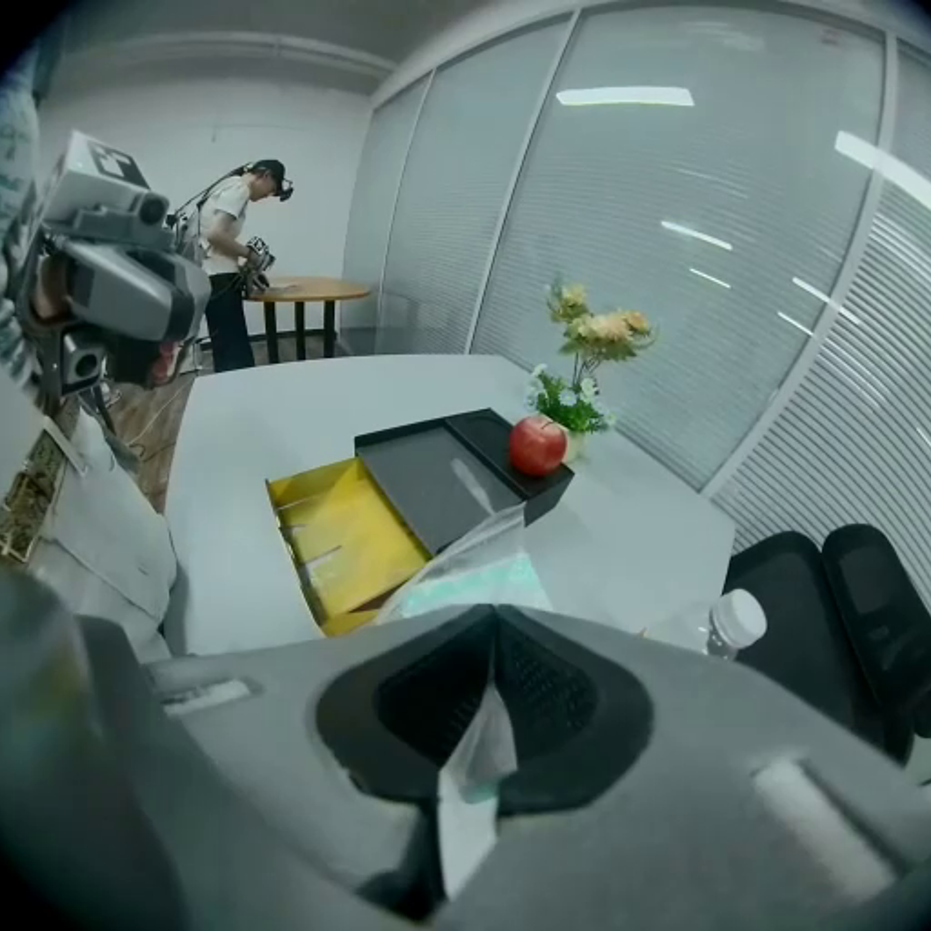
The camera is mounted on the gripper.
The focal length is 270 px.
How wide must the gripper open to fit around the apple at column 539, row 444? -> approx. 3 inches
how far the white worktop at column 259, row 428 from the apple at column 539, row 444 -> approx. 19 inches
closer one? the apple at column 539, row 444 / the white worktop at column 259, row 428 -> the apple
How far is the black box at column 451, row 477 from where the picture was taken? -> approx. 14 inches
